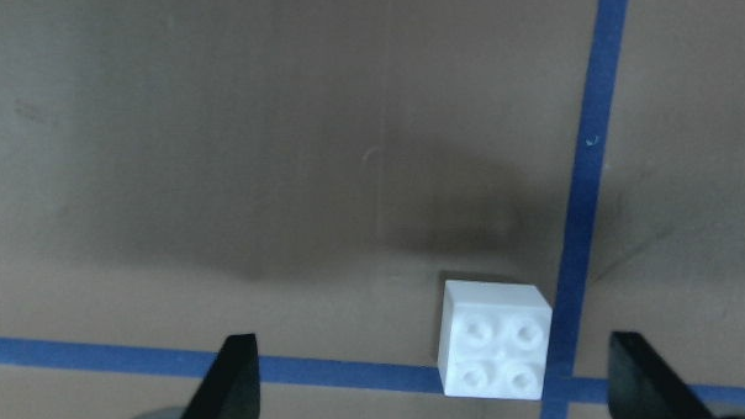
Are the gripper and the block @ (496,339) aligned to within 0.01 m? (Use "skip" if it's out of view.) Nope.
